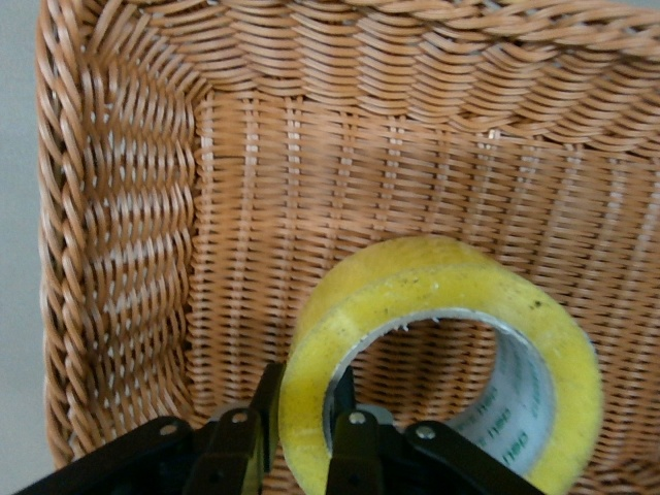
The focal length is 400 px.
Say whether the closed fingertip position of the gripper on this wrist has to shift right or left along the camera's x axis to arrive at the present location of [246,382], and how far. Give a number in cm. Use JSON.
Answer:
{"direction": "left", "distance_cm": 3.7}

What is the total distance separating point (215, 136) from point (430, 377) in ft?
0.550

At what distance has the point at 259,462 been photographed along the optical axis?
0.114 metres

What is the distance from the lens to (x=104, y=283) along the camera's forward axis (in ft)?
0.531

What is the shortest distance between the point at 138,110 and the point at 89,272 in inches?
2.63

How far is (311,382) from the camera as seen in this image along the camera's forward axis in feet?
0.426

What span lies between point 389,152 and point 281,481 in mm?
174

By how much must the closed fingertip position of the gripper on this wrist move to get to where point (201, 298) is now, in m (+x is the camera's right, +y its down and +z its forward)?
(-0.058, -0.038, 0.044)

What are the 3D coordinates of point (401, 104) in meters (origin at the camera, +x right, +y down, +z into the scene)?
(0.031, -0.066, 0.180)

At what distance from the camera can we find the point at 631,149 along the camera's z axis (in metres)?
0.189

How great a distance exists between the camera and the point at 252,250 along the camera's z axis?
0.670ft

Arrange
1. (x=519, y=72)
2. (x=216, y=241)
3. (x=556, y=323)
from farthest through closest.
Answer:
(x=216, y=241), (x=519, y=72), (x=556, y=323)

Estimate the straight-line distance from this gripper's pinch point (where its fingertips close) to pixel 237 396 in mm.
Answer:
74

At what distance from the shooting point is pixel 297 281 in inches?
8.17

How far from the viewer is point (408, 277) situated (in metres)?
0.124

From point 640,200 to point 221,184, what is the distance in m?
0.208

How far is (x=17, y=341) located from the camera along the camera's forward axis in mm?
217

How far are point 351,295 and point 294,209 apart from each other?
83mm

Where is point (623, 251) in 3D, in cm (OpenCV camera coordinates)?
(14.9, 0.0, 20.4)

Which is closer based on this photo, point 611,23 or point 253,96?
point 611,23

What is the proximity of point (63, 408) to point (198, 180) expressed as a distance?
0.113m

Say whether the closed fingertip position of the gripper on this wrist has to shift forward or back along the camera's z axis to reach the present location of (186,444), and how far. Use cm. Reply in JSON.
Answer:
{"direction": "back", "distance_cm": 5.4}

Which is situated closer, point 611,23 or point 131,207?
point 611,23

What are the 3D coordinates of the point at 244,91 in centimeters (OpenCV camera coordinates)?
(-4.1, -7.4, 18.3)

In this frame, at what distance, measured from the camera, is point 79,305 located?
0.152 metres

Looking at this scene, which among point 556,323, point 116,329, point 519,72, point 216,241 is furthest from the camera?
point 216,241

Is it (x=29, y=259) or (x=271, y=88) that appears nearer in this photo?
(x=271, y=88)
